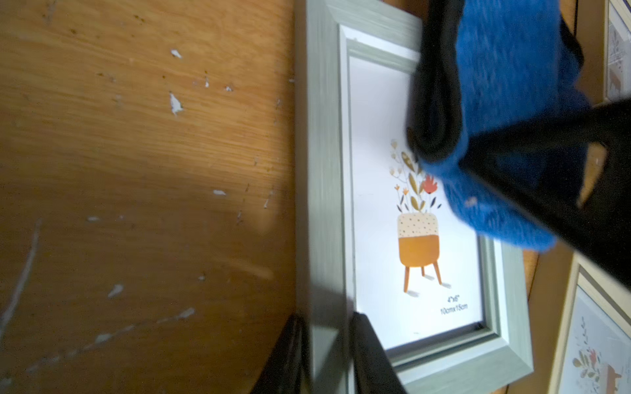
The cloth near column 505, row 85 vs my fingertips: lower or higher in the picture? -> higher
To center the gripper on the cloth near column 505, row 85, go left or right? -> right
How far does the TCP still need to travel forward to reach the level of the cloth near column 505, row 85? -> 0.056 m
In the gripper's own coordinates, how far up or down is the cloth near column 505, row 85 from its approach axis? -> 0.085 m up
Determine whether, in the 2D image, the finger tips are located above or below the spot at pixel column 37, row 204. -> below
